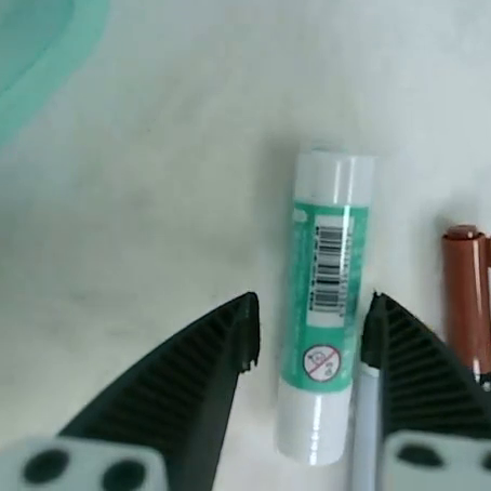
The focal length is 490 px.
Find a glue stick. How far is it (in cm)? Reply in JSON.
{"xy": [331, 221], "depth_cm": 13.2}
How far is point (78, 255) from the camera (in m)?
0.143
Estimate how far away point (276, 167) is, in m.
0.142
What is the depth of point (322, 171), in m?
0.130
